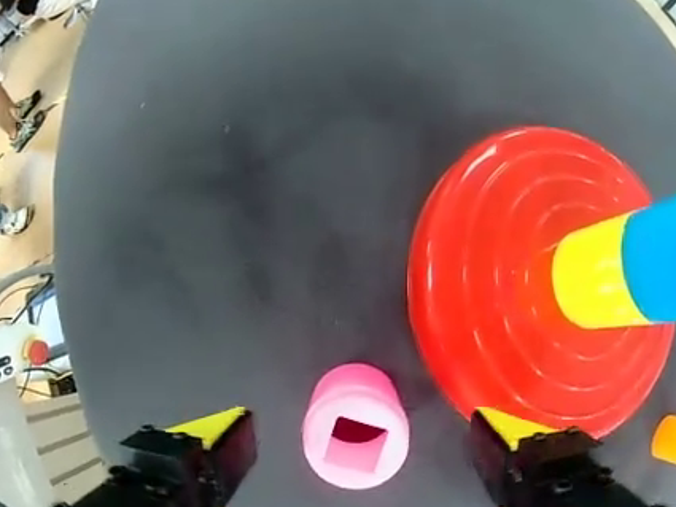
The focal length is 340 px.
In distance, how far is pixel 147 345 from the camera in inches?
6.18

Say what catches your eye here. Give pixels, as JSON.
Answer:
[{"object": "pink cylinder", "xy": [355, 426]}]

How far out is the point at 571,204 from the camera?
0.13 m

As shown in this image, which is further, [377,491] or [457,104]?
[457,104]

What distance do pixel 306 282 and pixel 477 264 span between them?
7.8cm

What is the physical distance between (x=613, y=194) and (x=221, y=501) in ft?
0.71

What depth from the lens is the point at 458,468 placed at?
0.13m

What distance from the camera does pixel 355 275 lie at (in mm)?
156

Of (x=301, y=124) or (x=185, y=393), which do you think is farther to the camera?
(x=301, y=124)

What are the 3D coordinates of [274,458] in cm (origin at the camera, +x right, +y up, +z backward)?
(-3.4, -9.9, -14.2)

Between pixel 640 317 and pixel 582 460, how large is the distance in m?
0.06

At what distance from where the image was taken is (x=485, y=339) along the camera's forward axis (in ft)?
0.41

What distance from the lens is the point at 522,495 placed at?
0.174 ft

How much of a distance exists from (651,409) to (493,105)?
0.22 m

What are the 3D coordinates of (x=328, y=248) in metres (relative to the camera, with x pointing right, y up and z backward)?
(-0.005, 0.002, -0.160)

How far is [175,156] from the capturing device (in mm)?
177

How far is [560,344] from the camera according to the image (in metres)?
0.12

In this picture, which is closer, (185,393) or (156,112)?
(185,393)
